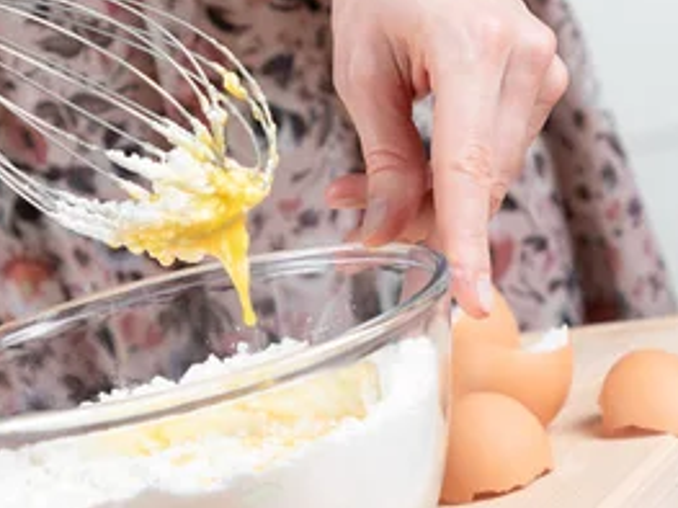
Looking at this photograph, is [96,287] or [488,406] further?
[96,287]

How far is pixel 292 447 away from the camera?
0.69 meters

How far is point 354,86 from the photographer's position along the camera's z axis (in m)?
0.86

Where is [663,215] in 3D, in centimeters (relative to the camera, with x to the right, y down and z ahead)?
(48, -6, 287)

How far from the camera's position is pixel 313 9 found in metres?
1.25

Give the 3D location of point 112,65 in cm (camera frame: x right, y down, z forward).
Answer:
(-14, -12, 122)

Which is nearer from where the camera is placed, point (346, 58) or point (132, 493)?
point (132, 493)

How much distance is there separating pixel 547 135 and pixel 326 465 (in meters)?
0.65

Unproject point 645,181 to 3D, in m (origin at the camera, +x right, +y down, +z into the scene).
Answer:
(0.45, -0.11, 2.86)

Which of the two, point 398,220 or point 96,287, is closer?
point 398,220

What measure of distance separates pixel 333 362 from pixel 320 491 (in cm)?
5

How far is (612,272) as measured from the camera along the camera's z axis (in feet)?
4.33

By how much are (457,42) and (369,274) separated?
11cm

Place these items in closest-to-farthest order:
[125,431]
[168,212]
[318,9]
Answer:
[125,431] → [168,212] → [318,9]

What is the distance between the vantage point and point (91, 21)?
1.20m

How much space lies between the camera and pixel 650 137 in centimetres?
284

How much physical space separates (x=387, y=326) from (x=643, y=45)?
7.11 ft

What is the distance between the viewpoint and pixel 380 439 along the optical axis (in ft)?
2.33

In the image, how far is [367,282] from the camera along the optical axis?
84 centimetres

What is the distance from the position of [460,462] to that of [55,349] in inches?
7.4

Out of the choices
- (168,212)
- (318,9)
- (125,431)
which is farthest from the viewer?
(318,9)

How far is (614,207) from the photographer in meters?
1.31

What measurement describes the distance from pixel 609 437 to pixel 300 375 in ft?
0.89
